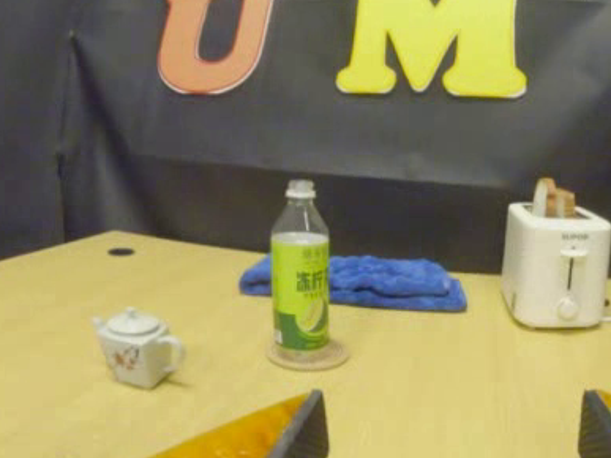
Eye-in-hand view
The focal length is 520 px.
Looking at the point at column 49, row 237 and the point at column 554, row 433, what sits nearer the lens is the point at column 554, row 433.
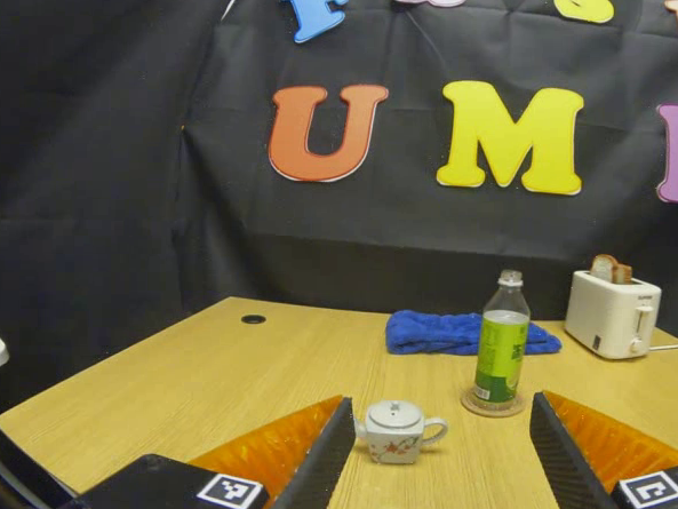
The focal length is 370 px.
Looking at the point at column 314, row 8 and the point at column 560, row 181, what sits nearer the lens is the point at column 560, row 181.
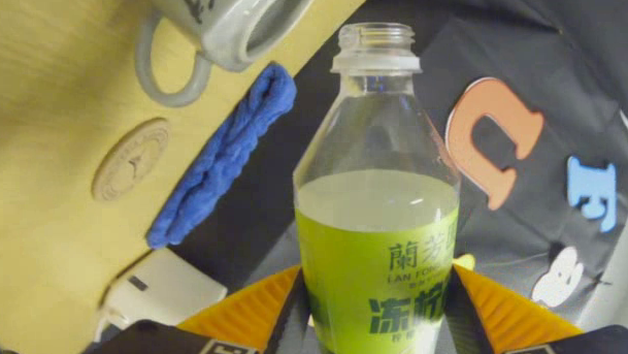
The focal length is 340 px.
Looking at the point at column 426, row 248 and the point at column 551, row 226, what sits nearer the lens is the point at column 426, row 248.
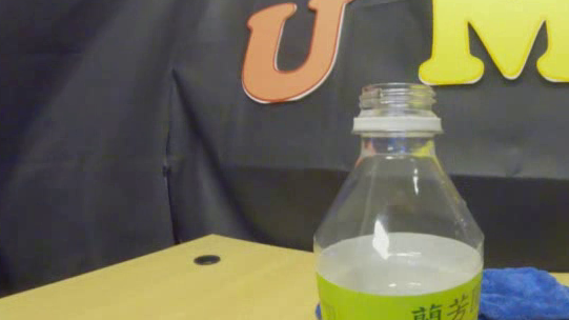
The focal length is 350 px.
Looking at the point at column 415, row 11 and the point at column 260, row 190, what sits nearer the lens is the point at column 415, row 11.
